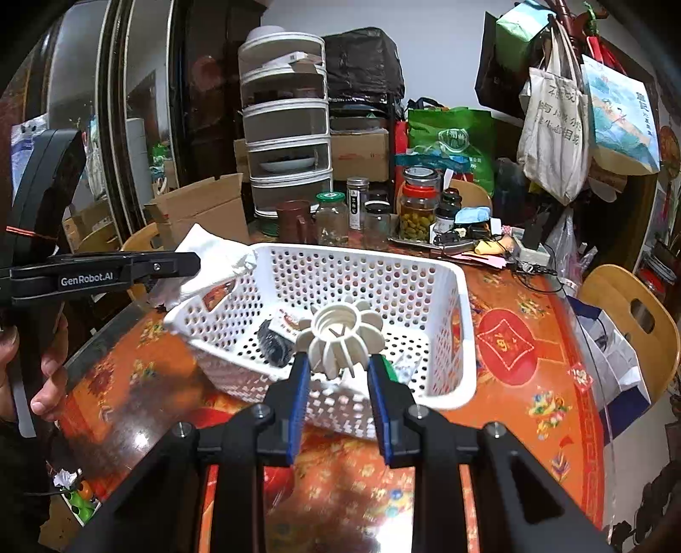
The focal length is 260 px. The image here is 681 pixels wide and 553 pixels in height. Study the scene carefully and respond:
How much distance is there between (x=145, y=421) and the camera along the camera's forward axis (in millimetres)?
257

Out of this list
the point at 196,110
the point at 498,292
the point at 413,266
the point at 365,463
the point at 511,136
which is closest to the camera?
the point at 365,463

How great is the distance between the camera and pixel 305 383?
0.339 feet

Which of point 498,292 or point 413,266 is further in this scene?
point 498,292

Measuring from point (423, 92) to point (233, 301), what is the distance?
1316 millimetres

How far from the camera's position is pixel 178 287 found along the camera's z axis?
177 mm

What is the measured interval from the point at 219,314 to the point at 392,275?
0.24 m

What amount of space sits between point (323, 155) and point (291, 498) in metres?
0.72

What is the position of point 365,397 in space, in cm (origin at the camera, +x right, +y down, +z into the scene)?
(1.9, 7.2, 17.0)

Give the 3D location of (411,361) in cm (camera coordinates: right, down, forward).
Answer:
(9.7, 9.1, 32.7)

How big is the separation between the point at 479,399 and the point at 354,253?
25.7 centimetres

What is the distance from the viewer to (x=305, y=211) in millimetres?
588

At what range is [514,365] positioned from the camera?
12.31 inches

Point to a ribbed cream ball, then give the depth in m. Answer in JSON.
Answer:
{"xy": [340, 340], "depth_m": 0.117}

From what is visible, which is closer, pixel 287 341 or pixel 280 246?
pixel 287 341

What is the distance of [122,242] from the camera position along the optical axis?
69.5 centimetres

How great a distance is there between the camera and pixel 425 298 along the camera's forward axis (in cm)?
34.4

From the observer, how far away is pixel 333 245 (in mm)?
581
